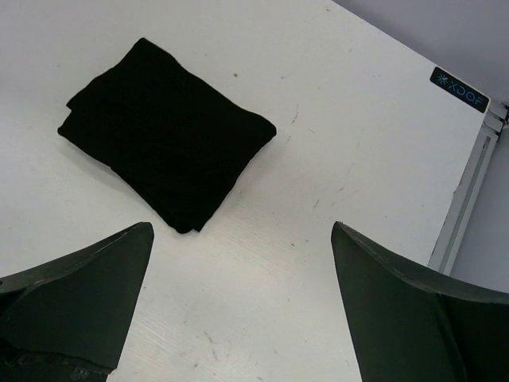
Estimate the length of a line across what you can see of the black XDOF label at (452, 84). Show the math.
Actual span ≈ 11.0 cm
Edges: (433, 73), (487, 106)
Span in the image = sqrt((487 - 433)^2 + (106 - 73)^2) = 63 px
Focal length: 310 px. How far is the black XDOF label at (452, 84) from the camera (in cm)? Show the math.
Depth = focal length * actual span / span in the image = 310 * 11.0 / 63 = 54.1 cm
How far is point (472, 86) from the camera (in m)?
0.535
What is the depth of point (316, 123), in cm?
47.7
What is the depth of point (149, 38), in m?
0.469
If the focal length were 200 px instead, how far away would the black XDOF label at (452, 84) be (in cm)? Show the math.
Depth = focal length * actual span / span in the image = 200 * 11.0 / 63 = 34.9 cm
